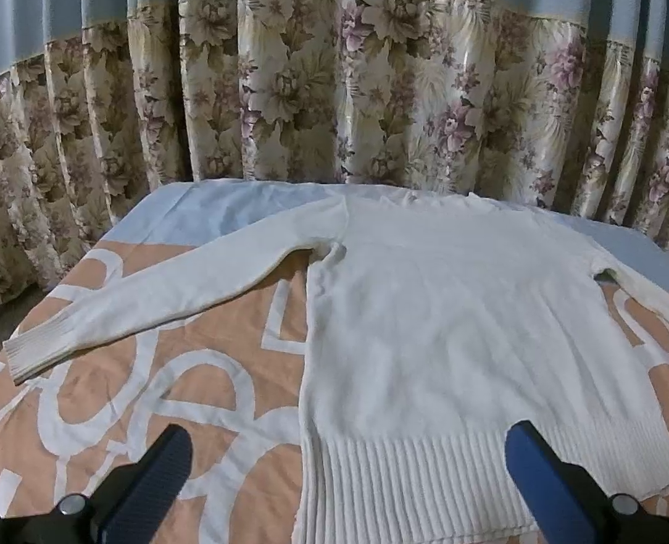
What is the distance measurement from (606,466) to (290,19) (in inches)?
35.73

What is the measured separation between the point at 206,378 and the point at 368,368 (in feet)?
0.479

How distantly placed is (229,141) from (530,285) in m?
0.768

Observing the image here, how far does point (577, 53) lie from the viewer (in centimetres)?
56.6

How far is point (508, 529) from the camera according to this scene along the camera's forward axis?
197 mm

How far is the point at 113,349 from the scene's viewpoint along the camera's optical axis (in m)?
0.340

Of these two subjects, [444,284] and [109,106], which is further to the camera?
[109,106]

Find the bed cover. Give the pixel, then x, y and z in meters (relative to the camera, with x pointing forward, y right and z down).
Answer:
(199,525), at (0.202, -0.094, 0.168)

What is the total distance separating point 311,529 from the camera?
20.5 cm

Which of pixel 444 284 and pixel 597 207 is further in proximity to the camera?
pixel 597 207

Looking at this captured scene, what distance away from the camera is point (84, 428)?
0.843 ft

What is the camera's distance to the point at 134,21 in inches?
25.50

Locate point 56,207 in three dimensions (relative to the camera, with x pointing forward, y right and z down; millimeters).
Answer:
(1026, -941, -247)

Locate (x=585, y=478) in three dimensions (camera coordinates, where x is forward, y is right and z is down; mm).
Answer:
(68, 62, 49)

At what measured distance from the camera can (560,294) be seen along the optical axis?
42.7cm

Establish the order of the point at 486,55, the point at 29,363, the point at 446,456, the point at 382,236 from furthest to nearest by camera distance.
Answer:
1. the point at 486,55
2. the point at 382,236
3. the point at 29,363
4. the point at 446,456

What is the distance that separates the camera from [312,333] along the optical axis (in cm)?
34.8

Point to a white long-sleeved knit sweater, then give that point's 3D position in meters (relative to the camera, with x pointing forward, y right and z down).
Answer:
[445,340], at (0.356, 0.109, 0.066)

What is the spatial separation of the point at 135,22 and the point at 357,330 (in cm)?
85.4
